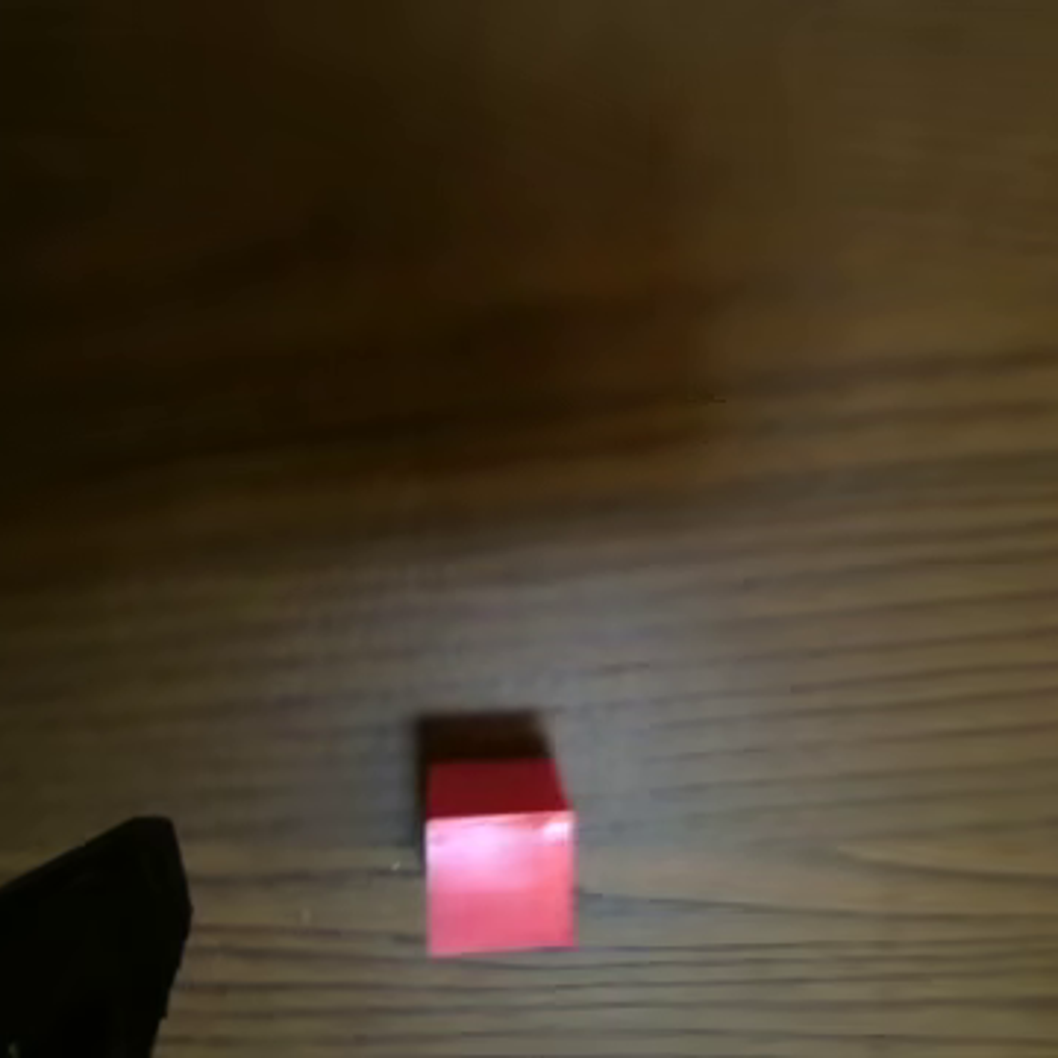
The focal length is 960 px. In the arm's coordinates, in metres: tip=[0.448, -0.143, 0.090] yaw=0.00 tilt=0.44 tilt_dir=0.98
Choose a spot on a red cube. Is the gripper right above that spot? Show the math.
Red cube: pixel (495, 797)
Going straight down, the gripper lands at: (537, 659)
Gap right in the picture ≈ -0.010 m
Gap up in the picture ≈ -0.022 m
Picture right, in the arm's axes = (cos(yaw), sin(yaw)) = (cos(0.00), sin(0.00)) = (1.000, 0.000)
Picture up, in the arm's axes = (-sin(yaw), cos(yaw)) = (0.000, 1.000)
Move = gap right * picture right + gap up * picture up = -0.010 * (1.000, 0.000) + (-0.022) * (0.000, 1.000) = (-0.010, -0.022) m
New position = tip + move = (0.448, -0.143) + (-0.010, -0.022) = (0.438, -0.165) m
Length of the move = sqrt((-0.010)^2 + (-0.022)^2) = 0.024 m
Lined up (within 0.02 m)? 0.024 >= 0.02, so no
